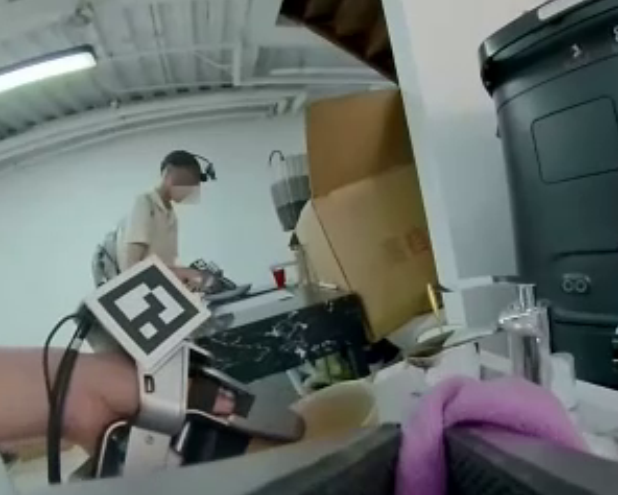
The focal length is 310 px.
Q: Need to know the nearer one: the spot at (585, 166) or the spot at (307, 293). Return JSON.
A: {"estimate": "spot at (585, 166)"}
Q: Need to know the nearer one: the spot at (245, 3) or the spot at (518, 180). Return JSON.
A: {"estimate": "spot at (518, 180)"}
Q: Need to know the nearer one: the spot at (429, 291) or the spot at (191, 433). Return JSON.
A: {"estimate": "spot at (191, 433)"}
